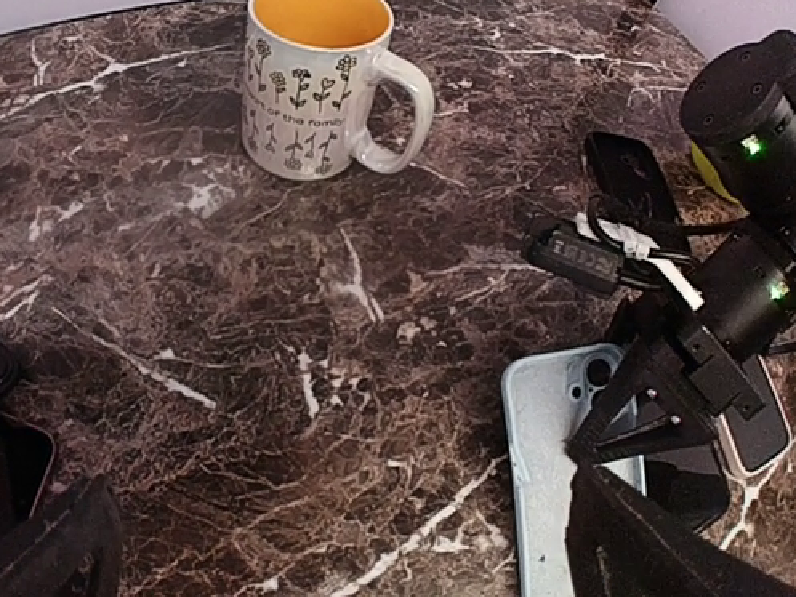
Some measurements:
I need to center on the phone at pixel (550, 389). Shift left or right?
right

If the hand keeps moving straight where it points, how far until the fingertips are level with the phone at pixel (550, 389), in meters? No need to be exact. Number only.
0.15

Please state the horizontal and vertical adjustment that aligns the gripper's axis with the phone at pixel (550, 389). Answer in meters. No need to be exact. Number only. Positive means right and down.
0.11, 0.11

